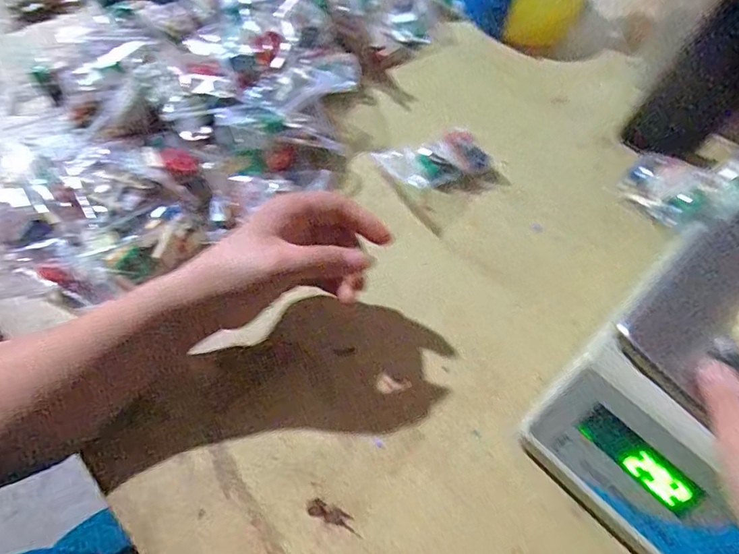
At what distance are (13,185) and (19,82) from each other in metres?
0.150

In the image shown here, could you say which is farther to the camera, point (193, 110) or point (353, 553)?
point (193, 110)

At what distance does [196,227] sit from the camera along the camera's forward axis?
418 millimetres

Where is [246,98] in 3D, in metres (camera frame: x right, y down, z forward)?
(-0.117, -0.170, 0.449)

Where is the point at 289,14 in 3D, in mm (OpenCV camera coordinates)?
(-84, -275, 495)

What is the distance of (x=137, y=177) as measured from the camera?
0.414 m

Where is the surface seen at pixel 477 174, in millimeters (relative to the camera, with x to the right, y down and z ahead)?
(108, -102, 472)

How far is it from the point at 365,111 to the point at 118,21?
0.288m

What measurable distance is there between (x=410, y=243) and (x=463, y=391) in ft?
0.474

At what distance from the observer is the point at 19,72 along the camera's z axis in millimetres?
512

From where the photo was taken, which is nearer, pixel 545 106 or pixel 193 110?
pixel 193 110

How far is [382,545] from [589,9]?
0.620m

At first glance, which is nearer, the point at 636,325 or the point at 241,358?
the point at 636,325

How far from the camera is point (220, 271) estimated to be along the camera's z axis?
0.318 m

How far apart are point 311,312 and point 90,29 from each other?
392 mm

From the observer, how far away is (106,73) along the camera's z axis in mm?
456

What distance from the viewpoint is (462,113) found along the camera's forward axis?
0.526 meters

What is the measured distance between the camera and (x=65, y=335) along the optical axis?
32.6 cm

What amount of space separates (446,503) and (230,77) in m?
0.430

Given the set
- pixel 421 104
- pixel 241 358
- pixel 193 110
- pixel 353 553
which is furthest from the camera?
pixel 421 104

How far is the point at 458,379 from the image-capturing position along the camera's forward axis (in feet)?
1.273

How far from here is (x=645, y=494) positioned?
0.320 meters

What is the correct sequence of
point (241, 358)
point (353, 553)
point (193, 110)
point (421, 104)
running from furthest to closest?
point (421, 104) → point (193, 110) → point (241, 358) → point (353, 553)
